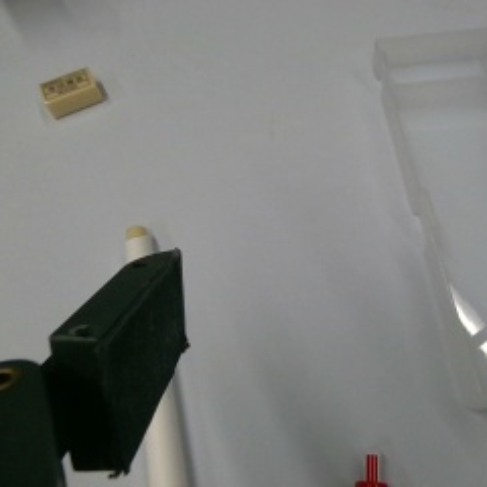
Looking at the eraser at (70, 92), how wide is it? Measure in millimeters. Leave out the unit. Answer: 31
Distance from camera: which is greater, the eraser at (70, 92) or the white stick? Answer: eraser
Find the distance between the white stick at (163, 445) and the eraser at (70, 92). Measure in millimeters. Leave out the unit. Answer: 214
